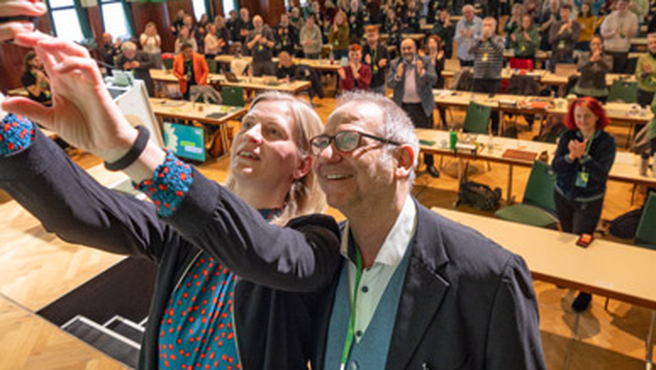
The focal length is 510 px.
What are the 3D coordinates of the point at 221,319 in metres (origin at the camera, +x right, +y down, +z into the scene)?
(-0.30, 0.38, 1.49)

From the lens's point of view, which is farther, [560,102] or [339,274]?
[560,102]

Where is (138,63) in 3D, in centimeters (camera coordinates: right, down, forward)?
(-356, -231, 1027)

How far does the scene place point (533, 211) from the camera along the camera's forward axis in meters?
4.62

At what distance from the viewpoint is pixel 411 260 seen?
131cm

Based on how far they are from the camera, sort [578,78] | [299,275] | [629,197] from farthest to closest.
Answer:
[578,78]
[629,197]
[299,275]

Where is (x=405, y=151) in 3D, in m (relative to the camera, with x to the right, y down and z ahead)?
(0.21, -0.09, 1.35)

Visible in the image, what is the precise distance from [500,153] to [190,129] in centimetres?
349

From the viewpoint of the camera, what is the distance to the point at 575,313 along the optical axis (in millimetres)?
4141

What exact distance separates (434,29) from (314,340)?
45.3 ft

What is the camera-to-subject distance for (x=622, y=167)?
493 centimetres

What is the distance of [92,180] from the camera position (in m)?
1.40

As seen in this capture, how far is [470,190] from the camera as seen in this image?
6.16 m

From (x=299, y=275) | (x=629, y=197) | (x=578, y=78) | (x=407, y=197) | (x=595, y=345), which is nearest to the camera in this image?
(x=299, y=275)

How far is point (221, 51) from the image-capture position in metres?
14.4

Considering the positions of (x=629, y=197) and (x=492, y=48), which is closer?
(x=629, y=197)

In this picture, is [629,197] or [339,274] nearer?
[339,274]

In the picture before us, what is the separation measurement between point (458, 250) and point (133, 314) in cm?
373

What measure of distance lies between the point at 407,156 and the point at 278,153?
0.43 m

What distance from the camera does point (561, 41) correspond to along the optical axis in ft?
30.6

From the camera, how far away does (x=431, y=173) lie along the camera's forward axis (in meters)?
7.35

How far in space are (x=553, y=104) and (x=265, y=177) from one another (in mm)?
6387

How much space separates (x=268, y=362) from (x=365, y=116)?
0.70 m
